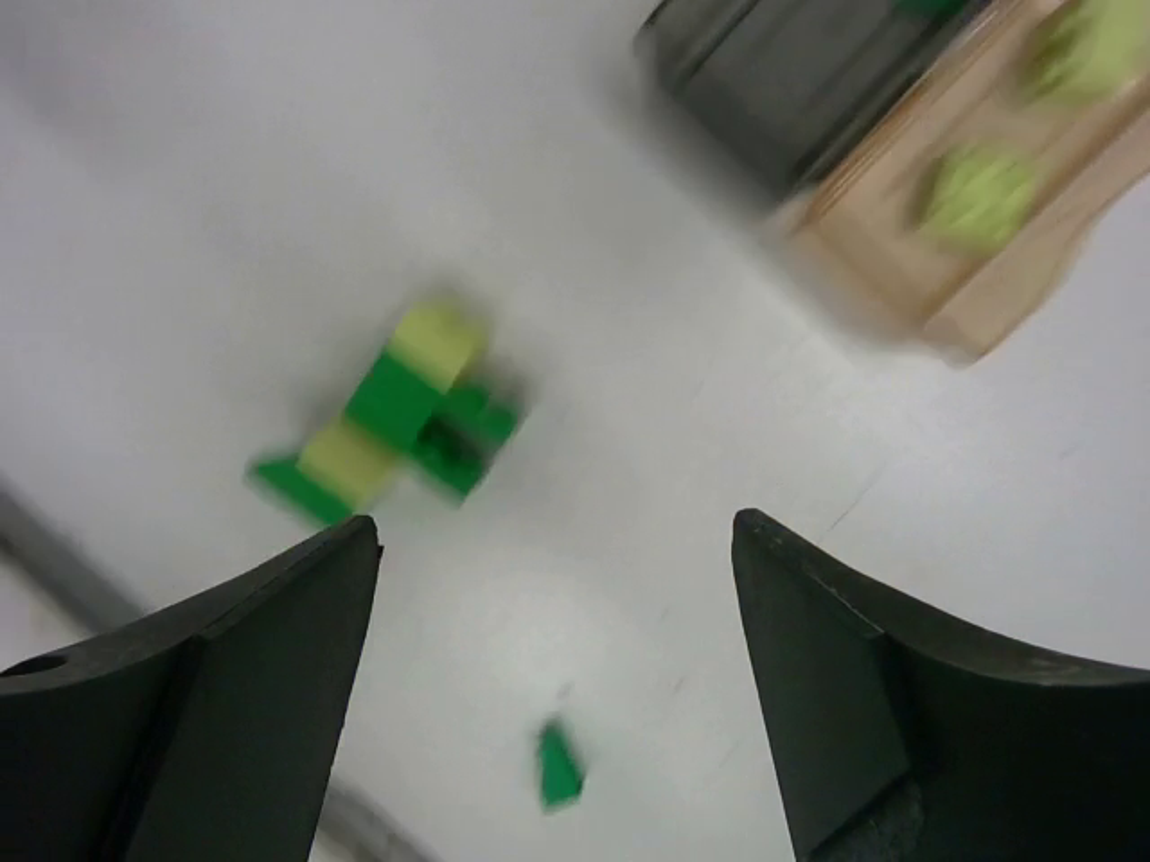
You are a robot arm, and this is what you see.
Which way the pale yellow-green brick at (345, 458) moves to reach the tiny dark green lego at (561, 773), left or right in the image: right.
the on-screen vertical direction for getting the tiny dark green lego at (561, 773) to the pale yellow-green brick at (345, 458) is up
